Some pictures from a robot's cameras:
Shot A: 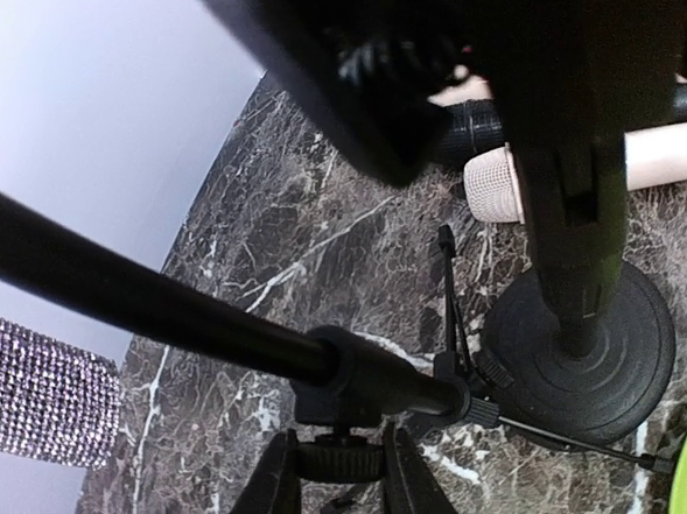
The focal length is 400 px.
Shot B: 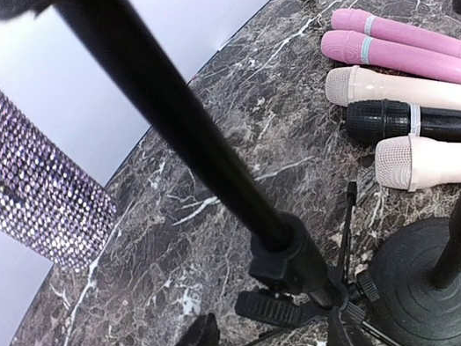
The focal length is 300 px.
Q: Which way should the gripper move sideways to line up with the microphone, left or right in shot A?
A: left
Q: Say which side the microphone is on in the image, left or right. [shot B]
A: right
